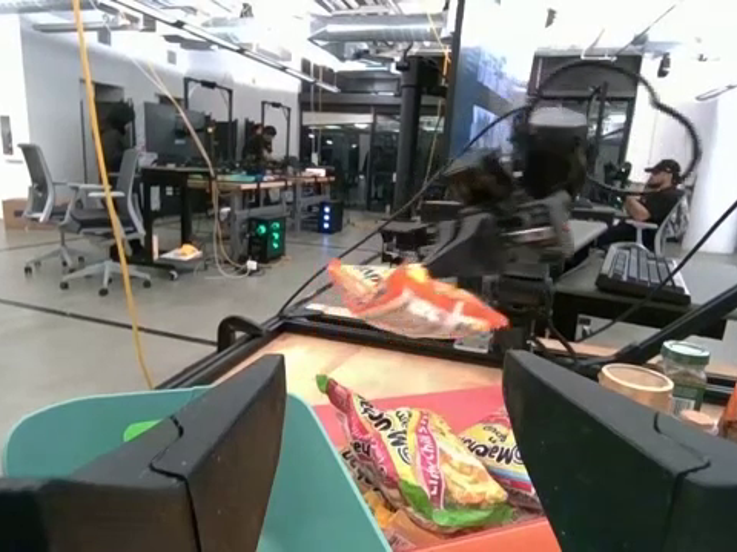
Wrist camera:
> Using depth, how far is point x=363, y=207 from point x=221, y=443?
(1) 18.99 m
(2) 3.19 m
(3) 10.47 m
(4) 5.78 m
(4) 5.78 m
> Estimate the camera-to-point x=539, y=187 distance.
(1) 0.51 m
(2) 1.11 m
(1) 0.51 m
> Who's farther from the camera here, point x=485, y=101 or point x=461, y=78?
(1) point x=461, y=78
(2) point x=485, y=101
(2) point x=485, y=101
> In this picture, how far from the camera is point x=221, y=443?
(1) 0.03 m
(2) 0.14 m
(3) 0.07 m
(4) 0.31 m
(3) 0.07 m
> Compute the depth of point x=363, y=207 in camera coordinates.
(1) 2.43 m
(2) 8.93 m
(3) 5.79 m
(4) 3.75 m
(3) 5.79 m
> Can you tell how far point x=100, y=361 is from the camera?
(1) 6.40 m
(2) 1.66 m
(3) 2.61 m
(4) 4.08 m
(3) 2.61 m
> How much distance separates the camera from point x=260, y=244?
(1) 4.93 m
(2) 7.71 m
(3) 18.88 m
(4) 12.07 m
(1) 4.93 m
